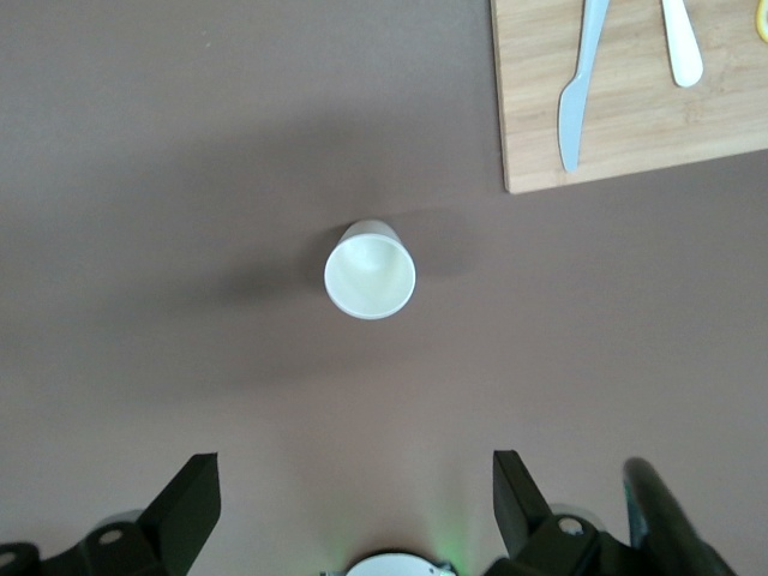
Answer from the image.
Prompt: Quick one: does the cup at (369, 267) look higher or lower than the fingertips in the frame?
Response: Higher.

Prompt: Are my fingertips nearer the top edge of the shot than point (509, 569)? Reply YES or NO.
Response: YES.

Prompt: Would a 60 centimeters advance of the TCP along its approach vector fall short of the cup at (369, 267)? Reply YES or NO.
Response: NO.

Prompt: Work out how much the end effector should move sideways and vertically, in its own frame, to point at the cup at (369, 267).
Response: 0.4 centimeters left, 4.7 centimeters up.

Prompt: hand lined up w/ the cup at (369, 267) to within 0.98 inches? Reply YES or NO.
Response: NO.

